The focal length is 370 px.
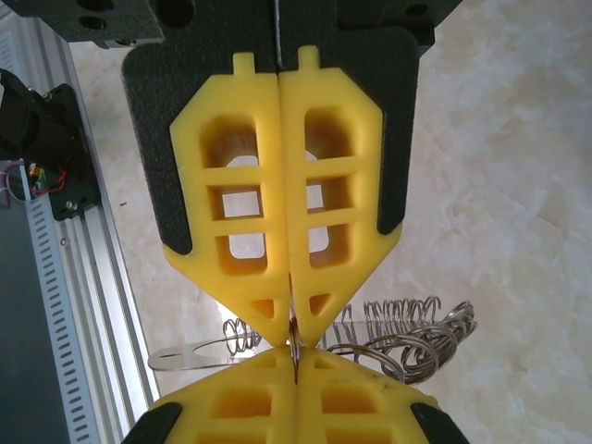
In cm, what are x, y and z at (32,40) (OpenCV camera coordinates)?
(-41.5, -29.3, 56.8)

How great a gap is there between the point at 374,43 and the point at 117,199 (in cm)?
47.7

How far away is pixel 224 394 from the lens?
0.227 ft

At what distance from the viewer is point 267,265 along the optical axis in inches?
3.07

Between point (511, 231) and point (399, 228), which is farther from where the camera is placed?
point (511, 231)

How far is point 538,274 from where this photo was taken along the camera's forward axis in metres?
0.34

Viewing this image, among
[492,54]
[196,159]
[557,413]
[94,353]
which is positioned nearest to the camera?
[196,159]

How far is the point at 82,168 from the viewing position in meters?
0.48

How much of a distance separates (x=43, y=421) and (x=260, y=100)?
54.8 cm

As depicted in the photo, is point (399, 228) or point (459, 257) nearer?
point (399, 228)

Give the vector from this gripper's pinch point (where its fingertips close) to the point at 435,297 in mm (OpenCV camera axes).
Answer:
(135, 34, 261)

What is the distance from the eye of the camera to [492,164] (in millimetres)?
365

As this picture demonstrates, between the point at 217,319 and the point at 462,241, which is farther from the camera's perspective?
the point at 217,319

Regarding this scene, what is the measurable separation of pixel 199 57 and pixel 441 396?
1.213 ft

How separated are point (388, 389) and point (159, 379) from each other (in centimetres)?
41.1

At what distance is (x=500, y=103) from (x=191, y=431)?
42.3 cm

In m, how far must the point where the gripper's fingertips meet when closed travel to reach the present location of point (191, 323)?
0.35

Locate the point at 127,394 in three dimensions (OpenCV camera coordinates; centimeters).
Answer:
(-19.6, 19.6, 41.9)

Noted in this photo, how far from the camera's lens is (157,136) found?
6.4cm

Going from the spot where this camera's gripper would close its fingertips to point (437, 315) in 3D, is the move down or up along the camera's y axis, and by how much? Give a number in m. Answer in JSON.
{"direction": "down", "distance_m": 0.053}

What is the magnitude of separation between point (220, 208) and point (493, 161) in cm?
36.5

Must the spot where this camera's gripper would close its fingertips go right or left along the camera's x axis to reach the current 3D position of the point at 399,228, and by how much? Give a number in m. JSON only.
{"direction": "right", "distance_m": 0.022}

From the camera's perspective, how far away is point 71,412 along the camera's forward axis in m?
0.43

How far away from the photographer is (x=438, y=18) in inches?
3.81

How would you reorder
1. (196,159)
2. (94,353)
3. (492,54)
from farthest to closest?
(94,353)
(492,54)
(196,159)

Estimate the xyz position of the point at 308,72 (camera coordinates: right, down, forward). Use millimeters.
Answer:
(2, -27, 63)

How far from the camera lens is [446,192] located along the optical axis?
0.37 meters
